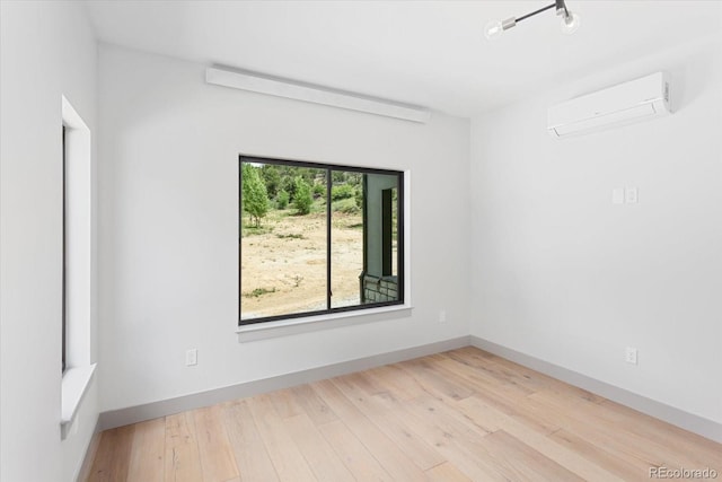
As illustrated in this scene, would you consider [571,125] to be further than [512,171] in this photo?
No

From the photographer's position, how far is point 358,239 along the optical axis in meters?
3.67

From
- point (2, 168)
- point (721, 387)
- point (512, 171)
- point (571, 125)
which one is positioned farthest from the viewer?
point (512, 171)

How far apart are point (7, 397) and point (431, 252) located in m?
3.24

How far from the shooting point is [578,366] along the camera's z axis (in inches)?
120

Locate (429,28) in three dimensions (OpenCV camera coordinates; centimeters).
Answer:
(42, -129, 226)

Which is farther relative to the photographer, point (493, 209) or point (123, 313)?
point (493, 209)

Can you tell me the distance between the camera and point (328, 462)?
2080 mm

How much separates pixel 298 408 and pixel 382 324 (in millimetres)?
1129

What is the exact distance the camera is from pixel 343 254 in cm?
357

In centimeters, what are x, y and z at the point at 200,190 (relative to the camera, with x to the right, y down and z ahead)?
(-115, -36, 265)

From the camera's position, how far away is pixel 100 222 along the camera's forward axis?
235cm

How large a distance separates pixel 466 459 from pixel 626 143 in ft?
8.05

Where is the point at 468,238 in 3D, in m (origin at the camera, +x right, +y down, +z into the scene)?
(1.18, -0.02, 4.05)

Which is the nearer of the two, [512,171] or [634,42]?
[634,42]

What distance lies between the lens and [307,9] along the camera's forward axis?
2.05 m

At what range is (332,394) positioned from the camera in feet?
9.45

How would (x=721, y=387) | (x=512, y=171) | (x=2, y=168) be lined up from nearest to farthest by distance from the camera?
1. (x=2, y=168)
2. (x=721, y=387)
3. (x=512, y=171)

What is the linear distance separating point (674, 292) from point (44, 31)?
3636 millimetres

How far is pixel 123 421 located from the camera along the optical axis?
7.96ft

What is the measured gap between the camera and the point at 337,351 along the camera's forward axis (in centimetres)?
324

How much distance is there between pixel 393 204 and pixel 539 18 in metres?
1.98

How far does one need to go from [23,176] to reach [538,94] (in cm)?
359
